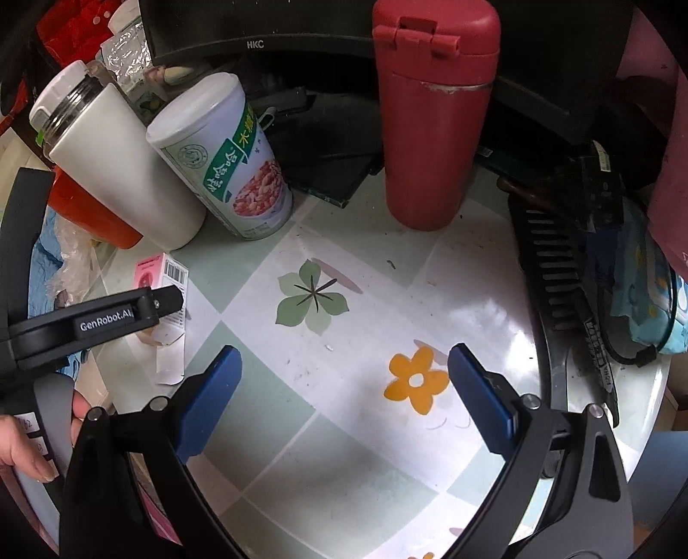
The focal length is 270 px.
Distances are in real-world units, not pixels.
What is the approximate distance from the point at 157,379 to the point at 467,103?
0.941ft

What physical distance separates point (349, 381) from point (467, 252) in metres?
0.124

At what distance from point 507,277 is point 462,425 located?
0.109 metres

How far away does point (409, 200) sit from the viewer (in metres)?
0.166

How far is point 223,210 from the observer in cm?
16.9

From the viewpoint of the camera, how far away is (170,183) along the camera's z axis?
17.1 cm

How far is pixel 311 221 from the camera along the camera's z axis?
0.689 feet

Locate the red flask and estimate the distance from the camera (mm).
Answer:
[434, 115], 97 mm

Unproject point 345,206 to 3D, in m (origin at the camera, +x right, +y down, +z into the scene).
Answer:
(0.000, -0.057, 0.210)

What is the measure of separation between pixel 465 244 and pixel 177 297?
213 millimetres

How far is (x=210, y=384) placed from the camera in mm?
80

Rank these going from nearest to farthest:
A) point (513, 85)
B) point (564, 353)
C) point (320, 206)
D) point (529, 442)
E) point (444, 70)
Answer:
point (529, 442), point (444, 70), point (513, 85), point (564, 353), point (320, 206)

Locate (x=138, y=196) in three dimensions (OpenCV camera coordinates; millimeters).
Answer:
(-158, -61, 150)

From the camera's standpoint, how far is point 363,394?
0.519ft

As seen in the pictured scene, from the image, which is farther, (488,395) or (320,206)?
(320,206)

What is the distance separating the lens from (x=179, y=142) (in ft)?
0.349

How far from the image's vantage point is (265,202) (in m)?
0.180

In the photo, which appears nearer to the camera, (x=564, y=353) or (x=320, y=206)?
(x=564, y=353)
